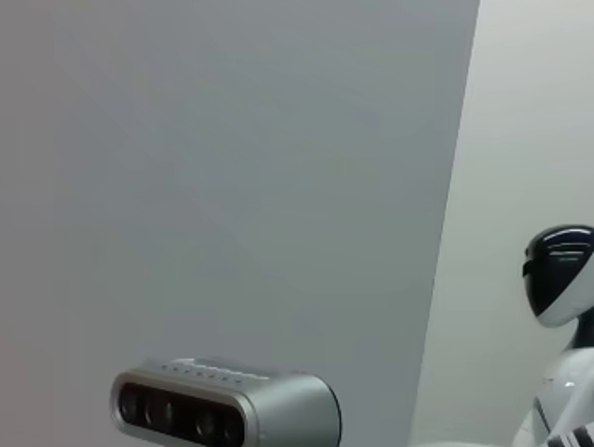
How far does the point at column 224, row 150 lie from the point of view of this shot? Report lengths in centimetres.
Somewhere near 82.8 cm.
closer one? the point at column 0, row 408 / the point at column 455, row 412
That would be the point at column 0, row 408.
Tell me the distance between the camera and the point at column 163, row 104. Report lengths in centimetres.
About 83.6 cm.
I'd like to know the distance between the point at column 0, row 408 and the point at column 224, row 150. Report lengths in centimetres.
Roughly 27.2 cm.
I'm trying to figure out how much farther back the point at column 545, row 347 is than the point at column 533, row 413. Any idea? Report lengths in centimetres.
49.2 cm behind.
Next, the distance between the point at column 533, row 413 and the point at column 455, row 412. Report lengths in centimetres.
About 48.9 cm, straight-line.
